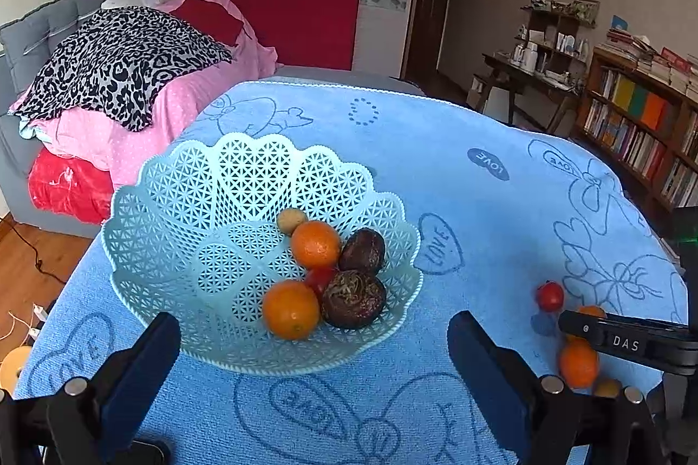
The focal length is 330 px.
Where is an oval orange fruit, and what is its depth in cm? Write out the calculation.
Position in the image: (292, 308)
Opposite edges: (262, 309), (319, 309)
Size in pixels = 319 - 262 = 57 px
True size ≈ 3.5 cm
Depth = focal length × true size / size in pixels = 330 × 3.5 / 57 = 20.3 cm
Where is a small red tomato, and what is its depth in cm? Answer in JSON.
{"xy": [550, 294], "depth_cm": 23.3}
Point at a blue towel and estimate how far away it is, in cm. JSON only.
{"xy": [373, 463], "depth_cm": 14.6}
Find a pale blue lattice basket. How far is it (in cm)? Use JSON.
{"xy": [195, 247], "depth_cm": 25.3}
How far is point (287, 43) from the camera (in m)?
3.018
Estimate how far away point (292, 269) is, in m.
0.253
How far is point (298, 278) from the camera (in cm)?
24.9
